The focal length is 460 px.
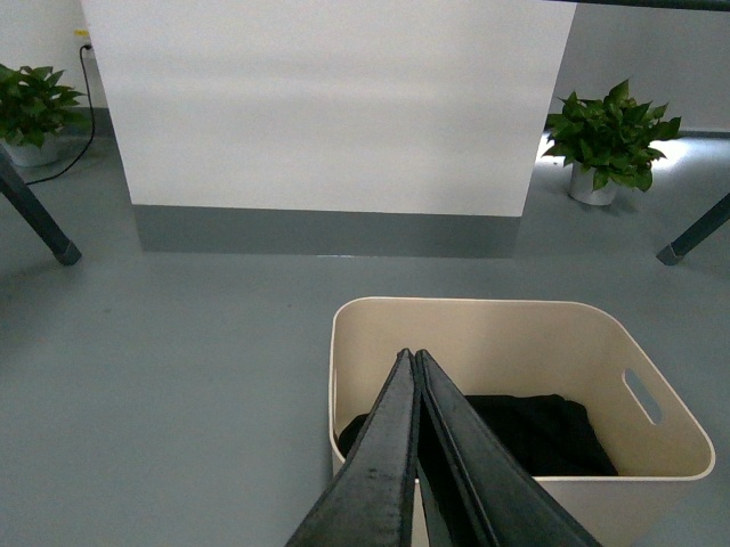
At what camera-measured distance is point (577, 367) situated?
0.639m

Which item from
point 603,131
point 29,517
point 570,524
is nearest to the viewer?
point 570,524

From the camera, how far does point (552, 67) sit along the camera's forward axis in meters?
0.886

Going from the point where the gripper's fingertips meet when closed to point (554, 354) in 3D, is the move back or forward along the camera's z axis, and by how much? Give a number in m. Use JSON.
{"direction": "forward", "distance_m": 0.544}

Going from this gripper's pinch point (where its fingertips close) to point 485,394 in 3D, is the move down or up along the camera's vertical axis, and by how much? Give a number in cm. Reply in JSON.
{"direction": "down", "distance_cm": 15.6}

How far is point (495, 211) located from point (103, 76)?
34.11 inches

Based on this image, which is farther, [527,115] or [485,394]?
[527,115]

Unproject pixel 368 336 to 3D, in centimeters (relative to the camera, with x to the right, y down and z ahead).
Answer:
(0.6, 7.7, 61.9)

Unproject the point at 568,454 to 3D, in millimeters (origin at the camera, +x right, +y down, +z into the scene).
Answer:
(267, 228, 592)

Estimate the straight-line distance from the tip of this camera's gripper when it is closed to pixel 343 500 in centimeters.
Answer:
4.5

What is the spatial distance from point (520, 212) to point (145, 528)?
3.128 ft

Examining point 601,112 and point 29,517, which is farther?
point 601,112

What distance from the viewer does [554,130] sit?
142.0 centimetres

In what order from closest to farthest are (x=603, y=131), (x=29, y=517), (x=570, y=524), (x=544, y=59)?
1. (x=570, y=524)
2. (x=29, y=517)
3. (x=544, y=59)
4. (x=603, y=131)

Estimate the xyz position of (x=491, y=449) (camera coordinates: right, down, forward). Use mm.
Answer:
(19, 26, 69)

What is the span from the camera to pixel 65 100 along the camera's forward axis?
1.466m

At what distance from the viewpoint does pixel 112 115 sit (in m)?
0.901

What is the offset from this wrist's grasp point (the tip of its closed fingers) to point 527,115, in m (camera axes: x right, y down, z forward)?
(0.328, -0.360, 0.838)

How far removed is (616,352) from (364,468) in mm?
611

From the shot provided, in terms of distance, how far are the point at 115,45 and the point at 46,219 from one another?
379mm

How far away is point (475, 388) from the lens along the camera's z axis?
683 millimetres

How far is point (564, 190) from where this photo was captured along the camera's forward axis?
162.5cm

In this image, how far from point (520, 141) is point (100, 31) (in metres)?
0.840

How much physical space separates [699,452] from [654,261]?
0.911 meters

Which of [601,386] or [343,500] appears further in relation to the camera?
[601,386]

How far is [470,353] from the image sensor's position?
0.645m

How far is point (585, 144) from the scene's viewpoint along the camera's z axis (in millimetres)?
1370
